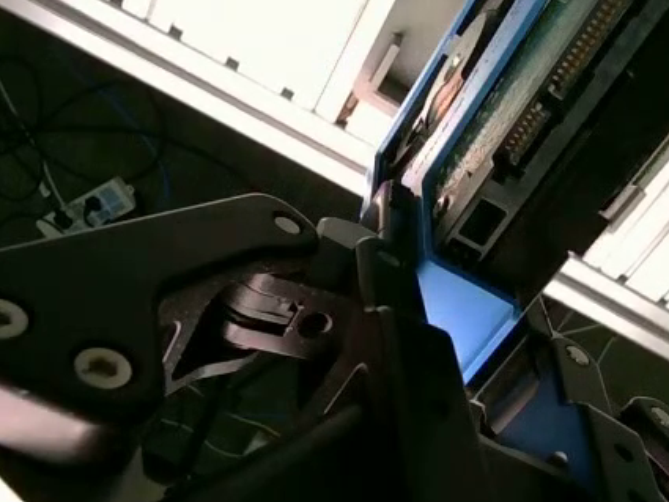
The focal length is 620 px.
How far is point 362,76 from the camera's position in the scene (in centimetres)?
40.5

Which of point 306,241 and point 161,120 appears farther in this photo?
point 161,120

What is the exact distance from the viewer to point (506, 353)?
13.2 centimetres

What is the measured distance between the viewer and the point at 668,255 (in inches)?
17.23

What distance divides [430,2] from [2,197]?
1.288m

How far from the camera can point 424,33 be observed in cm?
38.8

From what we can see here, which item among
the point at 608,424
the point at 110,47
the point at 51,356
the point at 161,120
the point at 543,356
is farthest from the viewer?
the point at 161,120

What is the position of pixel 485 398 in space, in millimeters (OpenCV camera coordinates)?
(32, 31, 128)

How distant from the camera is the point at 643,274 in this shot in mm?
447

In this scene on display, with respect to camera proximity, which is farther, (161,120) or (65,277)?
(161,120)

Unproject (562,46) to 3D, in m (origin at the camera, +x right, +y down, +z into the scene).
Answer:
(0.042, -0.038, 0.114)

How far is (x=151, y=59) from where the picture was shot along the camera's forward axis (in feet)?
1.392

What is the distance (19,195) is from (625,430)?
4.925ft

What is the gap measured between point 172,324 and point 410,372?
0.036 metres

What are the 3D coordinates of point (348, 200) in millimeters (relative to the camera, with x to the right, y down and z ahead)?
(32, -105, 1335)

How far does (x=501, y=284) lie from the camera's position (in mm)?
128

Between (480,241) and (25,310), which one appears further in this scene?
(480,241)

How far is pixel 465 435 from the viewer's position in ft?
0.263

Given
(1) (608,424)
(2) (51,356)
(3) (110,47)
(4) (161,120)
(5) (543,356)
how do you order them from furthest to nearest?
1. (4) (161,120)
2. (3) (110,47)
3. (5) (543,356)
4. (1) (608,424)
5. (2) (51,356)

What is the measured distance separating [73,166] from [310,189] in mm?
503

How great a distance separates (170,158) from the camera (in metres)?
1.340

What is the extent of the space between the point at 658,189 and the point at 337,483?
0.417 metres

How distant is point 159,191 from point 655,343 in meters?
1.115
